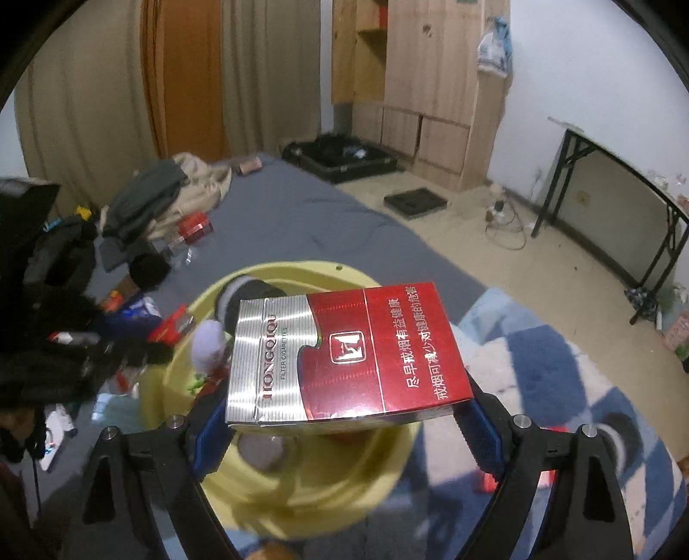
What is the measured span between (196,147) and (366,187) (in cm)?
112.6

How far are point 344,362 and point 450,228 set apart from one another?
54.58 inches

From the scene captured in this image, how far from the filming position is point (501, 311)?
0.996ft

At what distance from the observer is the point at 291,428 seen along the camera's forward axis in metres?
0.084

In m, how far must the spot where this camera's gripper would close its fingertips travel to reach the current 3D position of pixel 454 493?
0.172

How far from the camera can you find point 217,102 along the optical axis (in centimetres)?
120.3

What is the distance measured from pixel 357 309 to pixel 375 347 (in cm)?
1.8

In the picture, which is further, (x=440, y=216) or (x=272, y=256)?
(x=440, y=216)

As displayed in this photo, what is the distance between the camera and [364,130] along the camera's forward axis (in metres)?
1.867

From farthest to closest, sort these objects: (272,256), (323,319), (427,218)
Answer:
1. (427,218)
2. (272,256)
3. (323,319)

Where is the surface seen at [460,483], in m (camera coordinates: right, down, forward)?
(0.105, 0.163, 0.182)

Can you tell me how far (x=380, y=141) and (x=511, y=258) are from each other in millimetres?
1348

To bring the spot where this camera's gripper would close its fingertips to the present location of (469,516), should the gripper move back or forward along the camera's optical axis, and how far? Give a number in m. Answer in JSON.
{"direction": "forward", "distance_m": 0.031}

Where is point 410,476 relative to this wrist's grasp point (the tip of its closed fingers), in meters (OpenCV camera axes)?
(0.059, 0.118, 0.066)

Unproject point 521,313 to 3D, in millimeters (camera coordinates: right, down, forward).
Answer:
(235, 16, 297)

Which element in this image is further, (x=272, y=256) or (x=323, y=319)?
(x=272, y=256)

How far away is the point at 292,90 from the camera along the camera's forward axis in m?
1.476

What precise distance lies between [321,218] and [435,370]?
43.3cm

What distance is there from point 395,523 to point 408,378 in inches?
7.10

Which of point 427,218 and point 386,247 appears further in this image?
point 427,218

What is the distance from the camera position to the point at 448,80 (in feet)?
3.794

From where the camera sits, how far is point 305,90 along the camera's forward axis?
153.2 cm

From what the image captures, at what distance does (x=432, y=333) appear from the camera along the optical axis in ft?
0.317

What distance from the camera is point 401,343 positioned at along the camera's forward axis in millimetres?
95

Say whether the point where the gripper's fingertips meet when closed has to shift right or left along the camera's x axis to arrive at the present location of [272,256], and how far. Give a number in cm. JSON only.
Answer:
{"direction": "left", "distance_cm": 11.1}

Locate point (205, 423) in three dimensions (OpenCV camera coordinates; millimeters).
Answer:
(-43, 39, 71)

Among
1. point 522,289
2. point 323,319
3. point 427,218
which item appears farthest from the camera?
point 427,218
